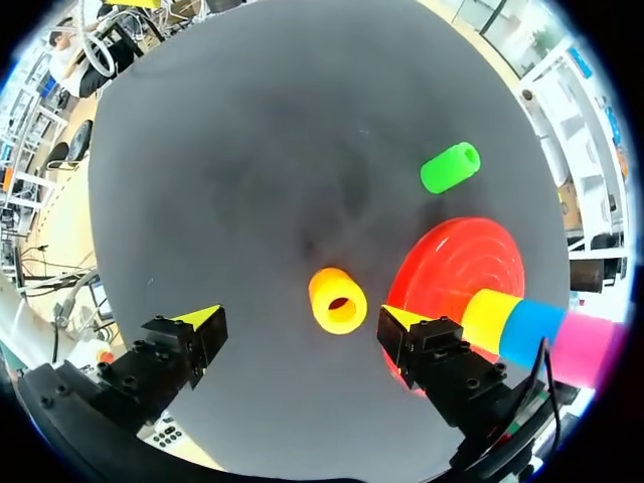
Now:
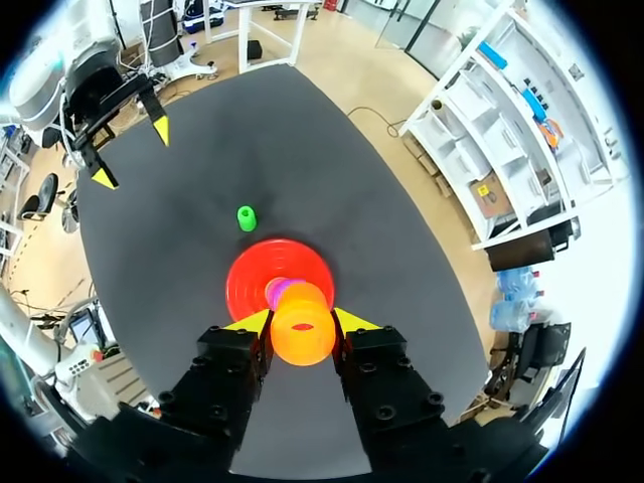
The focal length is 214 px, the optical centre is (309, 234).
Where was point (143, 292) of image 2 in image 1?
[178, 290]
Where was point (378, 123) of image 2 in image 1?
hidden
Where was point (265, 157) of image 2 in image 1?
[434, 81]
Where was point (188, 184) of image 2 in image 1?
[303, 83]
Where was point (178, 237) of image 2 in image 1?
[277, 178]
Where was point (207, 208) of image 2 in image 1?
[350, 129]
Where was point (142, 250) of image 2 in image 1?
[183, 199]
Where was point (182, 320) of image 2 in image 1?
[268, 358]
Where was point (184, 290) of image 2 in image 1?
[282, 299]
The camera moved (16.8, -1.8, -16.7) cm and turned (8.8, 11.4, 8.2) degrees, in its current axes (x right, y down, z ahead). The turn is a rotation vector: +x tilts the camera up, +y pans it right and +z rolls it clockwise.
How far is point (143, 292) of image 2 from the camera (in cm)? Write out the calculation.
Match in image 1: (178, 290)
Lens distortion: too large to triangulate
Depth ≈ 28.3 cm
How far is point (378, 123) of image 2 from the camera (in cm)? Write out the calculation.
Match in image 1: hidden, so can't triangulate
Depth ≈ 145.0 cm
